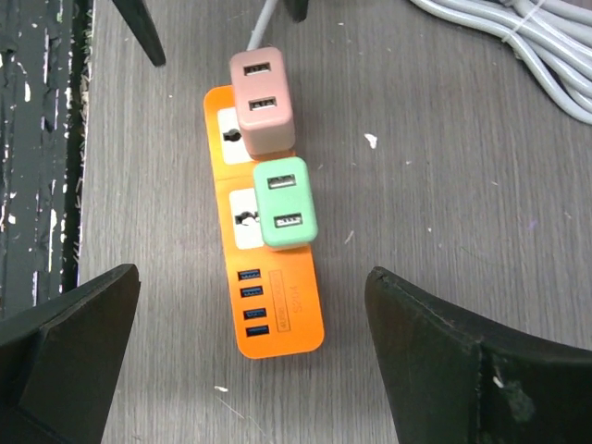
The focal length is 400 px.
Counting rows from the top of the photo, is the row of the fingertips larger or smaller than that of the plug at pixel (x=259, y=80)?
larger
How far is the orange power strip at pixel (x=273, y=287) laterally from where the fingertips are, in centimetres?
1.3 right
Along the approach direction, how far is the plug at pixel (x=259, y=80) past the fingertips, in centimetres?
9.0
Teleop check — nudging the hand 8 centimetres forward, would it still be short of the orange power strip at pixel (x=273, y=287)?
no
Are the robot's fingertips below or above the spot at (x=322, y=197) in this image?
below
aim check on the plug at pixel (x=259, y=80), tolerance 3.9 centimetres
yes
